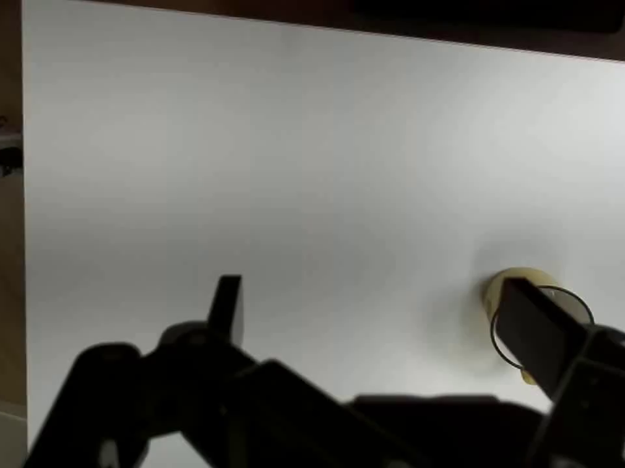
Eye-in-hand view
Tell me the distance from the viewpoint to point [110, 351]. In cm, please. 10.4 cm.
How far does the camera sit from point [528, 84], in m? 0.518 m.
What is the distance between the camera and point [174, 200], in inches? 24.6 in.
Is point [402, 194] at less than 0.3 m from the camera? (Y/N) N.
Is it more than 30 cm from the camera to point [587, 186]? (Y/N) Y.
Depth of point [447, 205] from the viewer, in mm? 565 mm.
